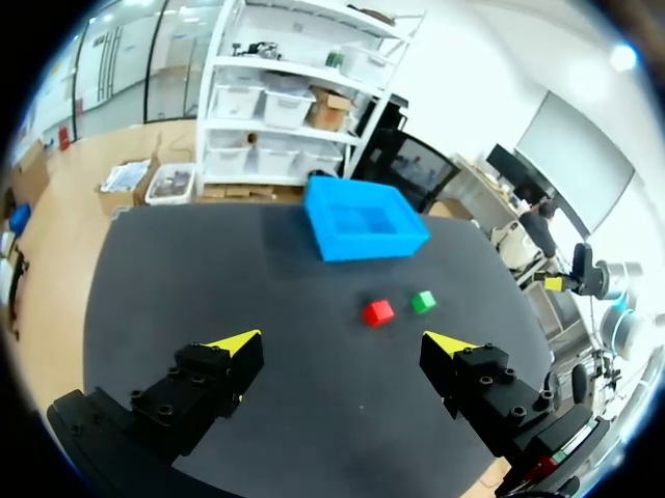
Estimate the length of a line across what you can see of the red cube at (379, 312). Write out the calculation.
Real size ≈ 4.2 cm
Edge pixels: (366, 319), (390, 307)
Apparent size = √((390 − 366)² + (319 − 307)²) = 27 px
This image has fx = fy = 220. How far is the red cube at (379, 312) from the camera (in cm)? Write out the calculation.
Distance from the camera = focal length × real size / apparent size = 220 × 4.2 / 27 = 34.2 cm
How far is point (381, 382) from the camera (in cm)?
27.4
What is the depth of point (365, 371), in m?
0.28
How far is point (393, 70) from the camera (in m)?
1.03
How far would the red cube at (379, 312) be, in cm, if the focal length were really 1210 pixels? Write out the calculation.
Distance from the camera = focal length × real size / apparent size = 1210 × 4.2 / 27 = 188.2 cm
